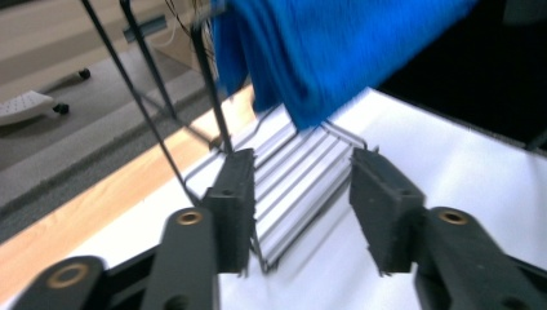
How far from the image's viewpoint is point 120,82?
1.67 m

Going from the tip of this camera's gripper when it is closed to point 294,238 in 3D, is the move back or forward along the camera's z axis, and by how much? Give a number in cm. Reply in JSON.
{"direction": "forward", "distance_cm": 20.8}

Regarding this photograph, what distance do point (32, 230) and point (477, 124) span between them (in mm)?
1466

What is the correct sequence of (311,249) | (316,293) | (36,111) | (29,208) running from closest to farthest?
(316,293)
(311,249)
(29,208)
(36,111)

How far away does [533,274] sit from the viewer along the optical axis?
0.189 feet

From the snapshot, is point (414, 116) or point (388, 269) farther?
point (414, 116)

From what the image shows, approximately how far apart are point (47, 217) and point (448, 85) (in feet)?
4.46

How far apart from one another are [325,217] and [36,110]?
5.444ft

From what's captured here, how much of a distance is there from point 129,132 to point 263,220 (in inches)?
49.60

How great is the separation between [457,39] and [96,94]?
5.847ft

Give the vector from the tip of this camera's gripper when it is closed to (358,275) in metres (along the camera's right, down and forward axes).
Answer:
(0.078, 0.118, 0.178)

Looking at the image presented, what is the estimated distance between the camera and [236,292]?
0.28 metres

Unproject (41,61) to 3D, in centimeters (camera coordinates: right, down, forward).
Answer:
(-88.4, -35.7, 105.8)

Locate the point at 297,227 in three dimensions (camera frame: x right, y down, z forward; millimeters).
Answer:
(28, 86, 331)

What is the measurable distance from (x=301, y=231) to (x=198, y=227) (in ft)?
0.91

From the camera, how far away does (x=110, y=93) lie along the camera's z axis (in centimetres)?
159.2

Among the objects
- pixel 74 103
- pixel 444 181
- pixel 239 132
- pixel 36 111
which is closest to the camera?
pixel 444 181

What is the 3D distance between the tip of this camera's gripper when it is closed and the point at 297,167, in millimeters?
280

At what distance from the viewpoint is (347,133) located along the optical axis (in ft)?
1.38

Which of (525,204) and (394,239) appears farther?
(525,204)

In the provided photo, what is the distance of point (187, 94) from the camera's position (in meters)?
1.55

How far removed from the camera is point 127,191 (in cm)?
39.8

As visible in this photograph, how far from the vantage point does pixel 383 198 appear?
7.7 centimetres

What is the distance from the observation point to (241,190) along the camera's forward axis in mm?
76

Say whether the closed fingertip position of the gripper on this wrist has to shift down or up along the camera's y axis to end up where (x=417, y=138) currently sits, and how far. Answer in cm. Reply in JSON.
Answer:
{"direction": "up", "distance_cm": 3.2}

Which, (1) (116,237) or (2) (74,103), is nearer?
(1) (116,237)

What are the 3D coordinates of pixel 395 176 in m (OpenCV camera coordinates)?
(0.036, 0.006, 0.082)
